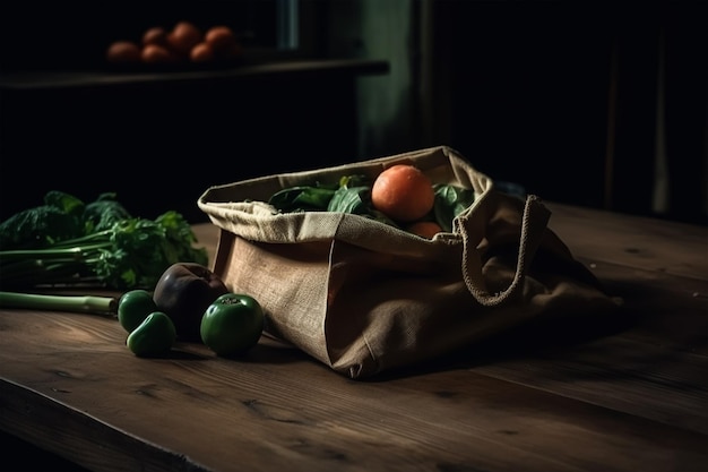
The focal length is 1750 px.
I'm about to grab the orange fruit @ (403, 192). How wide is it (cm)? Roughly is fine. approximately 7 cm
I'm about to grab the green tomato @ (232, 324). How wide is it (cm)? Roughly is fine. approximately 6 cm
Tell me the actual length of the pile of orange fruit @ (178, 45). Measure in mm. approximately 261 mm
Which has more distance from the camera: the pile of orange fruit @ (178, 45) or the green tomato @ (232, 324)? the pile of orange fruit
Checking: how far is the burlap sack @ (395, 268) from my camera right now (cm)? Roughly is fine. approximately 183 cm
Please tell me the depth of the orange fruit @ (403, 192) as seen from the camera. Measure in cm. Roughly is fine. approximately 193 cm
